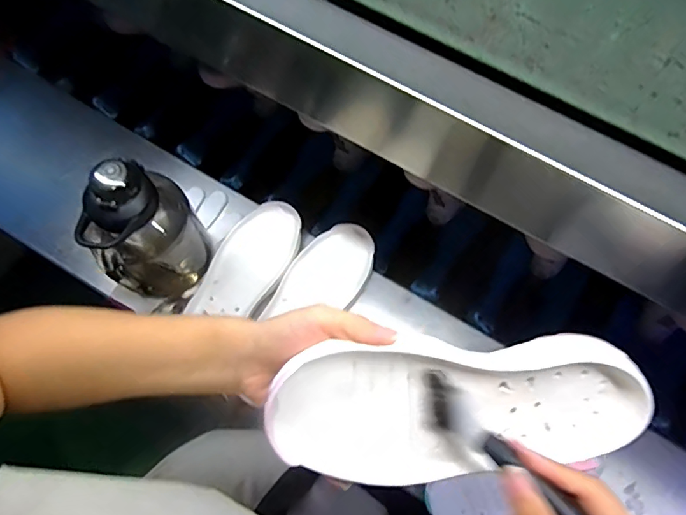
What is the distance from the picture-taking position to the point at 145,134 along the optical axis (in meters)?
0.77

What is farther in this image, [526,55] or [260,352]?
[526,55]

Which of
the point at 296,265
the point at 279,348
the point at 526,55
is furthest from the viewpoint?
the point at 296,265

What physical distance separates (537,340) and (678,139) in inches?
6.58

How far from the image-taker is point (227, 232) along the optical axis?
68.6 cm

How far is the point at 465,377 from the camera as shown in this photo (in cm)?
32.4

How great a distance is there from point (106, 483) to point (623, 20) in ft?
1.52

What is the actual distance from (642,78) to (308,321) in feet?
0.95

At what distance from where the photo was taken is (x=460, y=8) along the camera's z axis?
360mm

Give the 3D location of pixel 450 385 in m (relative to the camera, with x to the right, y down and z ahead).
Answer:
(0.071, 0.084, 0.318)

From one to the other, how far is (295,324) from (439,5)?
256mm

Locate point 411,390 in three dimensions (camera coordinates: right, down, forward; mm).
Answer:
(47, 90, 327)

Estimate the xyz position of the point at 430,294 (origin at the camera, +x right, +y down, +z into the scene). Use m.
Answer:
(0.133, 0.056, 0.727)

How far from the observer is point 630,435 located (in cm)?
33.3

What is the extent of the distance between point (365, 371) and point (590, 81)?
0.26 meters

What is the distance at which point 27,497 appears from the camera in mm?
235

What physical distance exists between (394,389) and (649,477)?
0.49m

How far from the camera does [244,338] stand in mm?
314

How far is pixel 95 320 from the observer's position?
1.105ft

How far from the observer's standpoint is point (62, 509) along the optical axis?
0.786 ft

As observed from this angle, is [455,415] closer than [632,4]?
Yes

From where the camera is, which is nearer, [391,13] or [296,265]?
[391,13]

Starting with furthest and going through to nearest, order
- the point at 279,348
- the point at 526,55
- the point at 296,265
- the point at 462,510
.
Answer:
the point at 296,265, the point at 462,510, the point at 526,55, the point at 279,348
